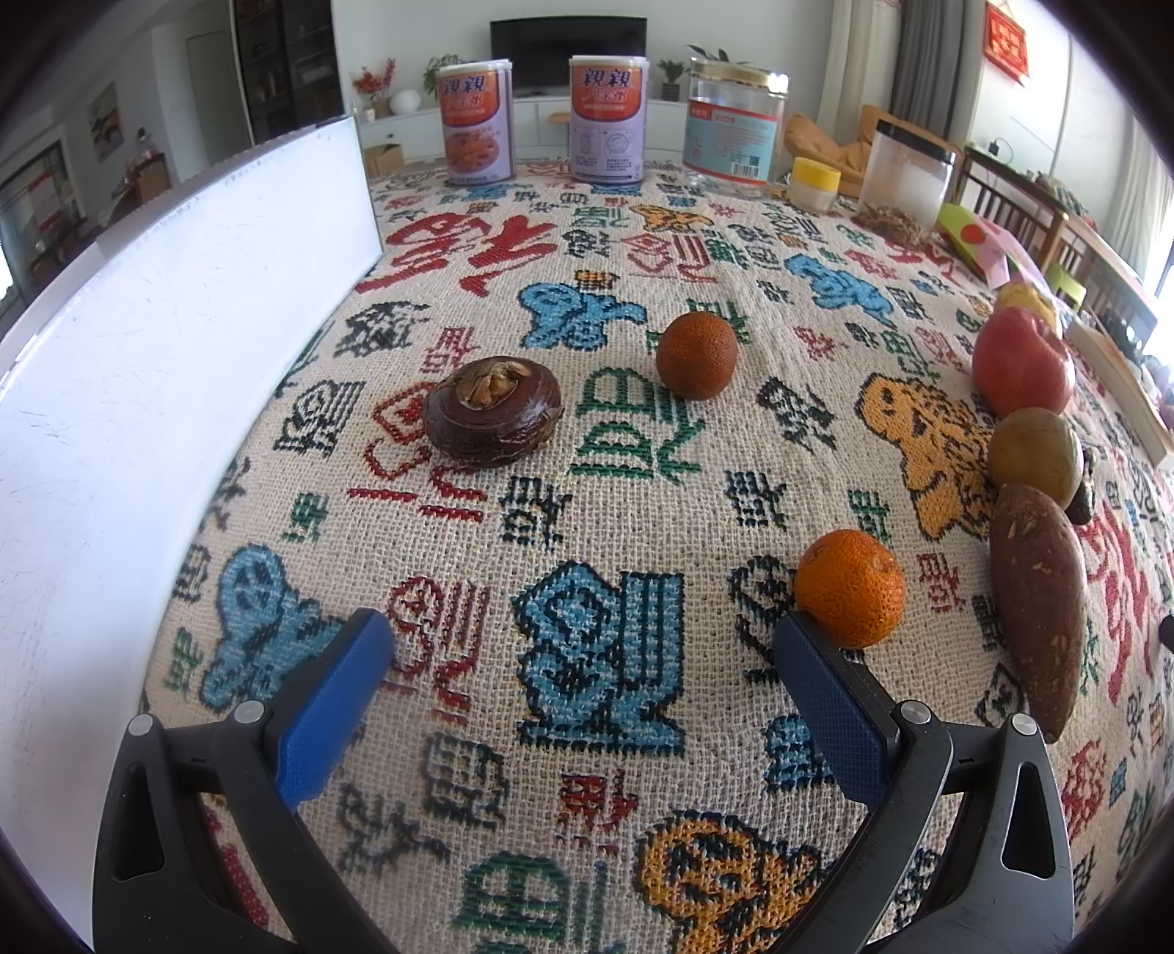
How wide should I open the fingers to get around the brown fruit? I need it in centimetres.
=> 4.4 centimetres
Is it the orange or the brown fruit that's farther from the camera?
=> the brown fruit
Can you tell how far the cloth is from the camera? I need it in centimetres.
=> 14.7 centimetres
